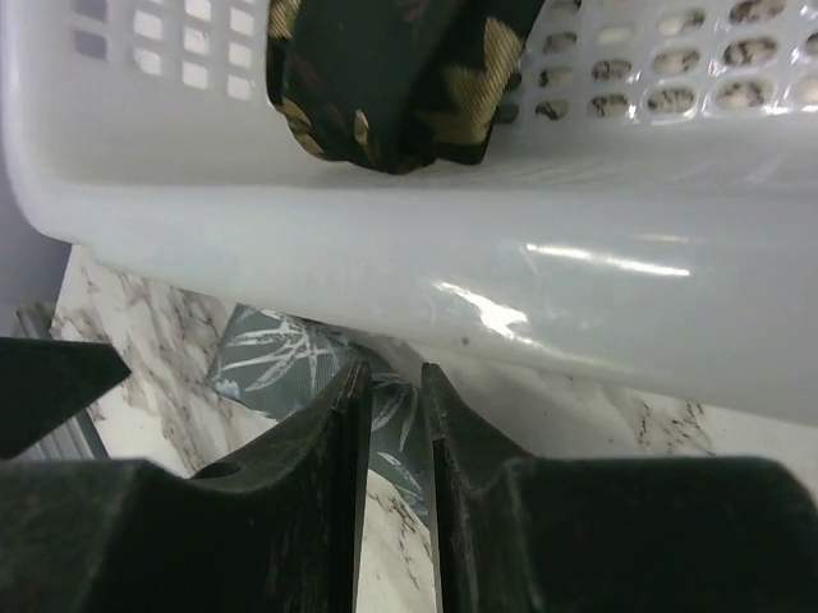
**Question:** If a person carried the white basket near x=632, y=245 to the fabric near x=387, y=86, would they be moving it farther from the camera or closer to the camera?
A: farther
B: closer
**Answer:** A

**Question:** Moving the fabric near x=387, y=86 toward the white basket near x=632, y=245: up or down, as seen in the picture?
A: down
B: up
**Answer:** A

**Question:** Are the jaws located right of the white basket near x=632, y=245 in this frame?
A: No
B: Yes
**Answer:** A

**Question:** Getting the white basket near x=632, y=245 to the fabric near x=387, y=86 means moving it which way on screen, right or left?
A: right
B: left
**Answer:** B

